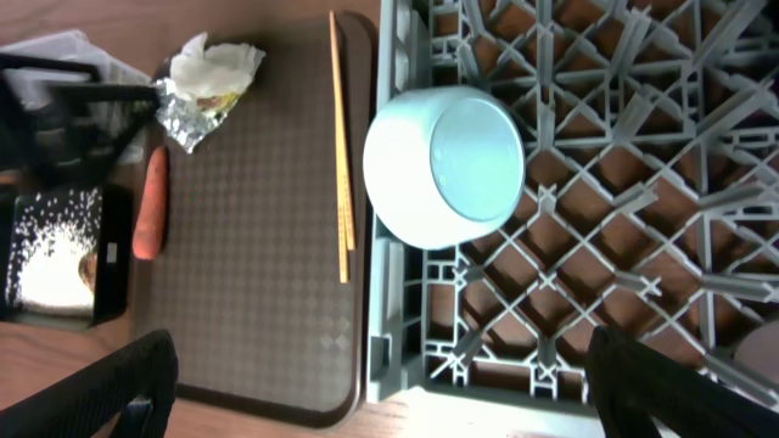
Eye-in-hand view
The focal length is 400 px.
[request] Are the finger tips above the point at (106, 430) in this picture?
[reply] yes
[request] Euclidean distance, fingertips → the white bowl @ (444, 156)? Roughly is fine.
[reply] 16cm
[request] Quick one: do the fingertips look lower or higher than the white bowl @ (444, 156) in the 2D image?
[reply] lower
